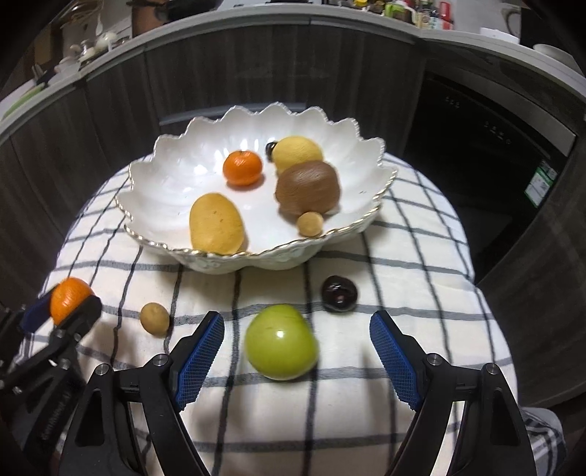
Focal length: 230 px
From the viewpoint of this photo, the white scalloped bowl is 10.3 inches away.
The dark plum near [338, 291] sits 6.5 inches from the camera.
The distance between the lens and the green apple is 4.7 inches.
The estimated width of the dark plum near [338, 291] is 1.1 inches.
